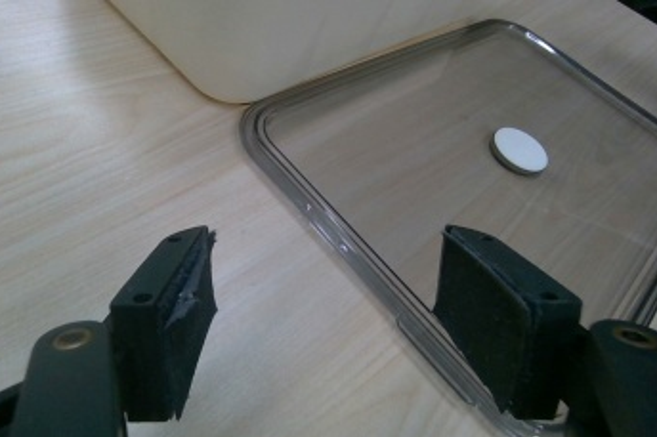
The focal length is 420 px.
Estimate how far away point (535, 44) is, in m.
0.357
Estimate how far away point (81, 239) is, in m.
0.160
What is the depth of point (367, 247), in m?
0.191
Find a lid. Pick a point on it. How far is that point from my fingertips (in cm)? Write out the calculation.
Where the fingertips would meet: at (322, 256), depth ≈ 11.4 cm
Lid: at (375, 144), depth ≈ 23.1 cm
Ahead = object depth - fingertip depth = 23.1 - 11.4 = 11.7 cm
Right of the fingertips ≈ 4.0 cm
Down from the fingertips ≈ -5.5 cm
Distance = √(ahead² + right² + down²) = √(11.7² + 4.0² + (-5.5)²) = 13.5 cm
